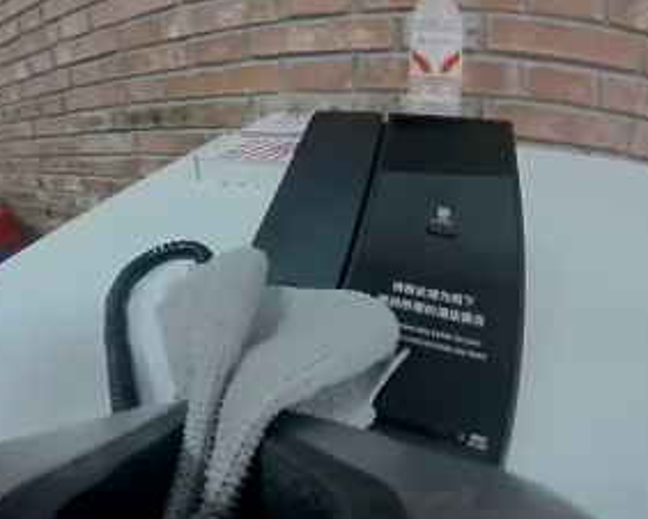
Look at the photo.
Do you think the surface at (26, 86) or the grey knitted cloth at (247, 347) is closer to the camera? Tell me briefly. It looks like the grey knitted cloth at (247, 347) is nearer.
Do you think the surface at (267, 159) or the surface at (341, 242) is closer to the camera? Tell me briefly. It looks like the surface at (341, 242) is nearer.
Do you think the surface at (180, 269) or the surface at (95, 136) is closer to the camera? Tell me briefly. It looks like the surface at (180, 269) is nearer.
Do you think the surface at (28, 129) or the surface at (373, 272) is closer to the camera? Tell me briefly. It looks like the surface at (373, 272) is nearer.
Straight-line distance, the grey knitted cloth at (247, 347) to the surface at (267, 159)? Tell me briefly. Close to 28.7 cm.
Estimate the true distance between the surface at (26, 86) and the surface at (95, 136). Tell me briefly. My estimate is 31.2 cm.
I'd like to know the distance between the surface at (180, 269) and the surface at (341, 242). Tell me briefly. Straight line: 13.6 cm.
